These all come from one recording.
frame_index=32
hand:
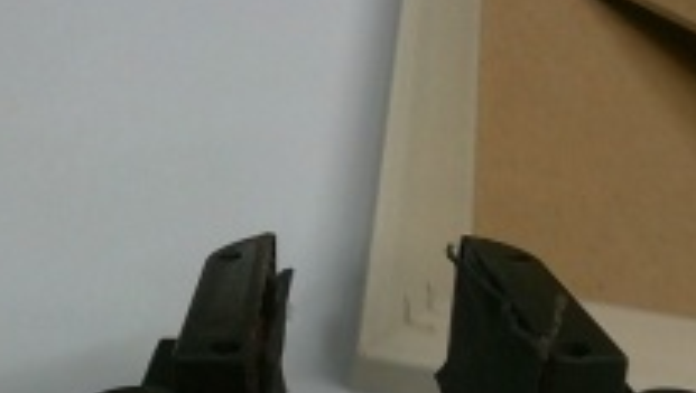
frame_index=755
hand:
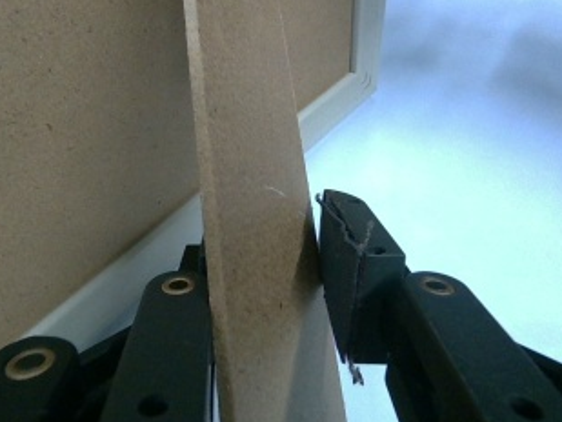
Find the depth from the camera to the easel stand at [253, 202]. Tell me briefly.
I'd estimate 8.4 centimeters.

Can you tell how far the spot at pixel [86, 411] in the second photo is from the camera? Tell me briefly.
It's about 5.8 centimeters away.

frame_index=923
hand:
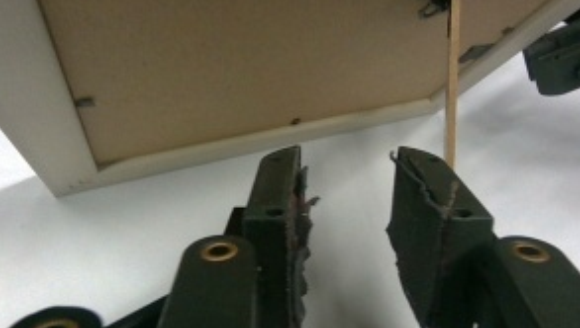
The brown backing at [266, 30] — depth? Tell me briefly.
About 14.9 centimeters from the camera.

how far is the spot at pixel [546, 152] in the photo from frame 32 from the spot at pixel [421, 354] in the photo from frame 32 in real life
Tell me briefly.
Straight line: 8.1 centimeters.

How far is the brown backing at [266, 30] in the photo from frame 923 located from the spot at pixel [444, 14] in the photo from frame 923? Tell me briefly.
Estimated: 8.2 centimeters.

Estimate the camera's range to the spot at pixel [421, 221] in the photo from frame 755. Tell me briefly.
Around 20.5 centimeters.

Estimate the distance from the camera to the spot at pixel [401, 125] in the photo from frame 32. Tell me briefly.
Roughly 20.4 centimeters from the viewpoint.

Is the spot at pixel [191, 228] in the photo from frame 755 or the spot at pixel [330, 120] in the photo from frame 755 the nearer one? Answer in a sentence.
It's the spot at pixel [191, 228] in the photo from frame 755.

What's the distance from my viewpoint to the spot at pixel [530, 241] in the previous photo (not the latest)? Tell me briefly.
Approximately 20.6 centimeters.

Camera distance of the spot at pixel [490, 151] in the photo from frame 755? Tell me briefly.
23.4 centimeters, roughly.

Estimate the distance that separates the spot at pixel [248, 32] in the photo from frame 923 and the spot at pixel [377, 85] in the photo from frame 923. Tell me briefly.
Approximately 10.6 centimeters.

